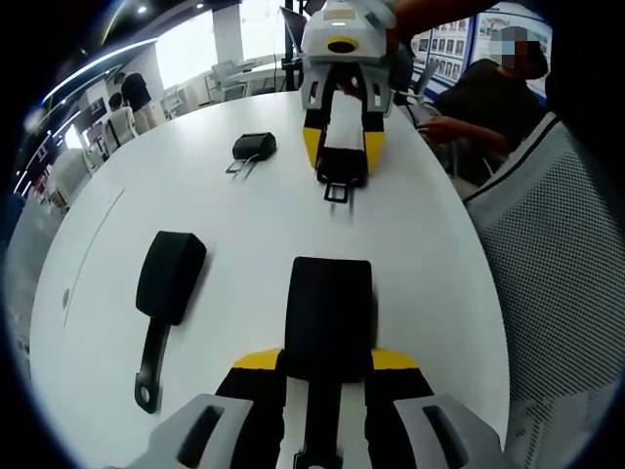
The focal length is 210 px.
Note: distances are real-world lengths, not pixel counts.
The direct distance between the spot at pixel (308, 340) and the spot at pixel (249, 139) works out to 248 mm.
From where the picture was taken, the spot at pixel (308, 340) is about 95 mm away.
The actual distance between the spot at pixel (213, 245) and the spot at pixel (310, 149) is close to 140 mm.
The z-distance from the camera to the spot at pixel (213, 245) is 170 mm.
Along the camera's viewing axis, the spot at pixel (316, 278) is 110 mm out.
From the viewpoint of this photo, the spot at pixel (249, 139) is 231 mm away.
